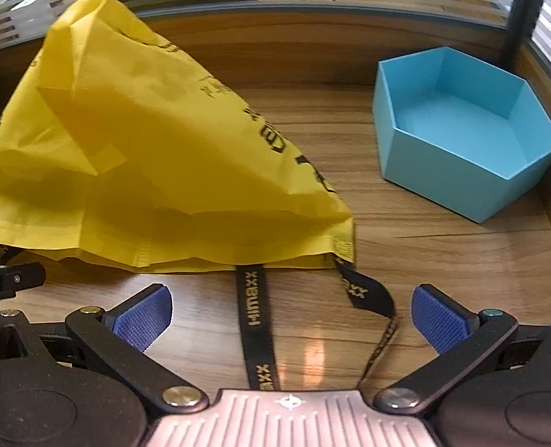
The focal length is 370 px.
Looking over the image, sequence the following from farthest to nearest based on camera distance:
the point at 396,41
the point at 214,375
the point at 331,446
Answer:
the point at 396,41
the point at 214,375
the point at 331,446

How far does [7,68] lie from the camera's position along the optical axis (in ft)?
1.912

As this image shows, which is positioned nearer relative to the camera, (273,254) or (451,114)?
(273,254)

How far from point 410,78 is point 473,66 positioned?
114 millimetres

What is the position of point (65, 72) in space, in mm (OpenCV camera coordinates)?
(-183, -126, 267)

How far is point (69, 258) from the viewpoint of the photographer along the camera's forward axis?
44.0cm

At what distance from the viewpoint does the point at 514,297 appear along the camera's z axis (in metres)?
0.371

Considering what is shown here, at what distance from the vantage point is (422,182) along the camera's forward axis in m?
0.441

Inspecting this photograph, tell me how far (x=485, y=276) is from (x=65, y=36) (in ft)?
1.648

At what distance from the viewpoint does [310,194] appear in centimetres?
40.1

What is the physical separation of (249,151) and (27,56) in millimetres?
570

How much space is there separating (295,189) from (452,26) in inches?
14.84

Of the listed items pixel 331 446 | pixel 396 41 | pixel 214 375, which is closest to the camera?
pixel 331 446

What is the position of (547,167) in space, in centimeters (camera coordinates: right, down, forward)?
(37.9, -7.0, 41.8)

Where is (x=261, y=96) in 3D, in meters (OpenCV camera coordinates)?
(-0.024, -0.204, 0.580)

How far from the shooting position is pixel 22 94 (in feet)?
1.091

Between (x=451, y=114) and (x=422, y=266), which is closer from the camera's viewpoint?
(x=422, y=266)

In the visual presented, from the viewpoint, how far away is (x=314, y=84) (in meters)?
0.588

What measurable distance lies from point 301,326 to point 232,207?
0.467 feet

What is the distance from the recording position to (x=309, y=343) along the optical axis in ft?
1.204

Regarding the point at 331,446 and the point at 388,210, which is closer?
the point at 331,446

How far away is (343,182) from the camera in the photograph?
482 mm

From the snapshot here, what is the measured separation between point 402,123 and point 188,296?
391mm
